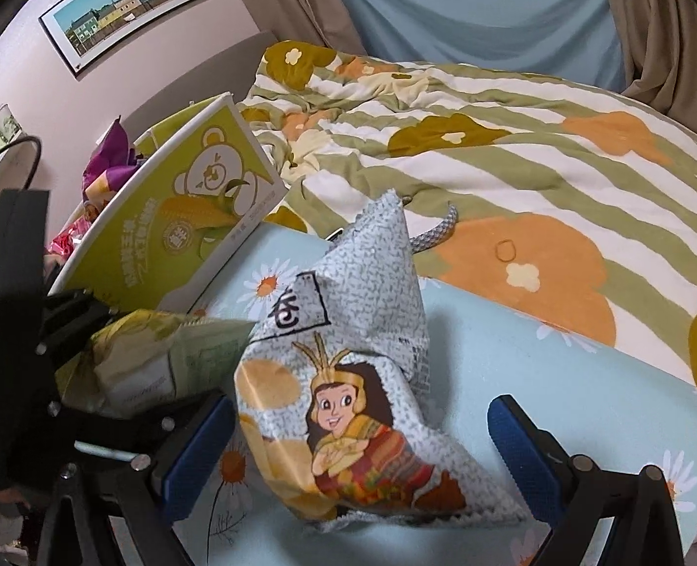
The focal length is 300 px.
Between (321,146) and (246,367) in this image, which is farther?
(321,146)

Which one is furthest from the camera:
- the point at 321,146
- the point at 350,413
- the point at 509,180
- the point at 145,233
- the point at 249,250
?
the point at 321,146

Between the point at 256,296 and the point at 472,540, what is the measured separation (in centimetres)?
20.7

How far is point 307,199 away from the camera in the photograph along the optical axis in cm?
56.7

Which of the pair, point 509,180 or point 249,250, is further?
point 509,180

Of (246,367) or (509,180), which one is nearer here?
(246,367)

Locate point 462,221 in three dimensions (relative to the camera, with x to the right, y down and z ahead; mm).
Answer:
(169, -95, 422)

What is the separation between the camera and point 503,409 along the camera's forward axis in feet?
0.297

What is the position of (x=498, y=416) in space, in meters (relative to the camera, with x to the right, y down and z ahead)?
(0.057, 0.050, 0.095)

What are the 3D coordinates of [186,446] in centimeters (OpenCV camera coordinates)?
(-4.9, 4.7, 7.0)

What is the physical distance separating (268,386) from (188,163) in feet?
0.614

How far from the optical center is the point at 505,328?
140 mm

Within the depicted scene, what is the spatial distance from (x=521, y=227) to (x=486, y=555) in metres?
0.408

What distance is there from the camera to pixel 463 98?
666mm

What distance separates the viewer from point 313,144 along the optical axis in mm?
725

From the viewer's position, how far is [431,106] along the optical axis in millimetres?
691

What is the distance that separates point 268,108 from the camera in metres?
0.971

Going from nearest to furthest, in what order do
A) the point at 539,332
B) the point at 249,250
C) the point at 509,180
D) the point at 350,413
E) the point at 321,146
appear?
the point at 350,413, the point at 539,332, the point at 249,250, the point at 509,180, the point at 321,146

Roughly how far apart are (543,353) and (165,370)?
177 millimetres

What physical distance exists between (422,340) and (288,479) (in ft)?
0.238

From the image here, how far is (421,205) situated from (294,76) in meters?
0.831

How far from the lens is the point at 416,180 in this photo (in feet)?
1.630

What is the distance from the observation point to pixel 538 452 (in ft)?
0.210
